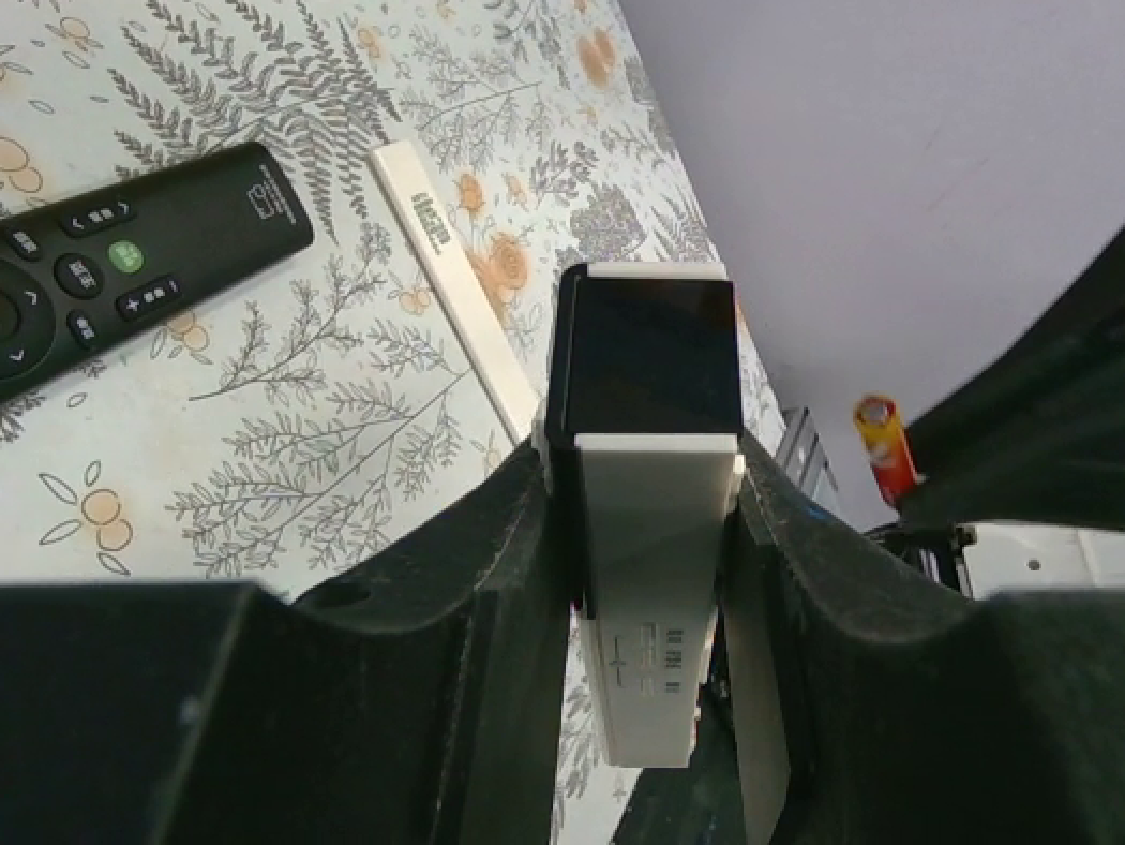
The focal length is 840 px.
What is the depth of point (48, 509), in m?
0.20
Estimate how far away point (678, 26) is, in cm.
73.0
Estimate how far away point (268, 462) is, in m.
0.26
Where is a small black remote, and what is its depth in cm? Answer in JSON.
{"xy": [88, 267], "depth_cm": 21.4}
